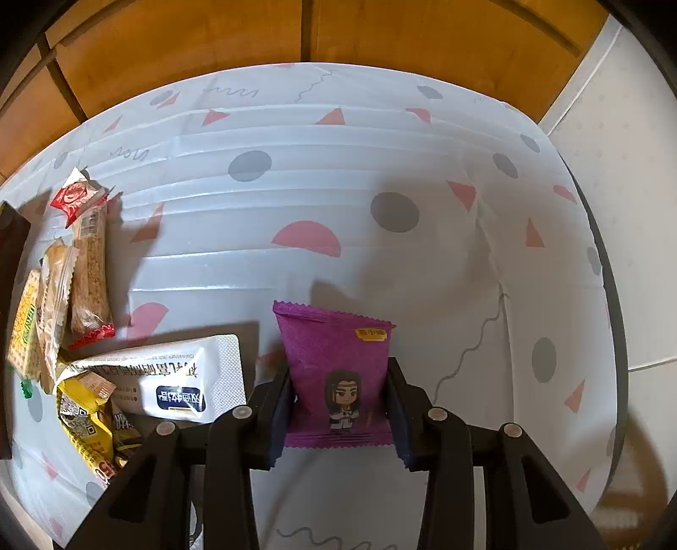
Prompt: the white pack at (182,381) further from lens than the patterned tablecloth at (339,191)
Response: no

